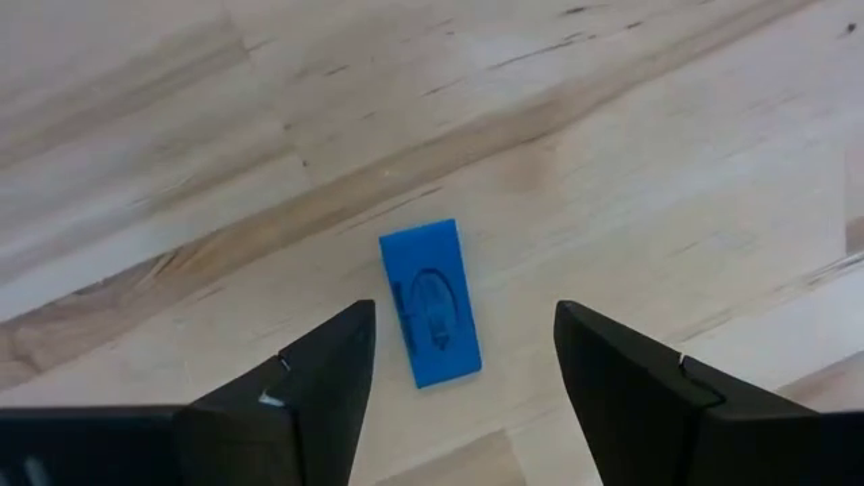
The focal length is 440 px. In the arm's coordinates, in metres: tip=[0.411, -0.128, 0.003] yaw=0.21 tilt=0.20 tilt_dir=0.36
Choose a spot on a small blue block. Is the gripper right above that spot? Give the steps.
Small blue block: at (421, 254)
Where the gripper would land: (465, 306)
Gap right in the image ~ -0.012 m
Gap up in the image ~ 0.016 m
Image right, in the arm's axes = (cos(yaw), sin(yaw)) = (cos(0.21), sin(0.21)) = (0.978, 0.208)
Image up, in the arm's axes = (-sin(yaw), cos(yaw)) = (-0.208, 0.978)
Move = gap right * image right + gap up * image up = -0.012 * (0.978, 0.208) + 0.016 * (-0.208, 0.978) = (-0.015, 0.013) m
Goal = tip + move = (0.411, -0.128) + (-0.015, 0.013) = (0.396, -0.115) m
Distance to move = sqrt((-0.015)**2 + 0.013**2) = 0.01985 m
Lined up (within 0.02 m)? 0.01985 < 0.02, so yes
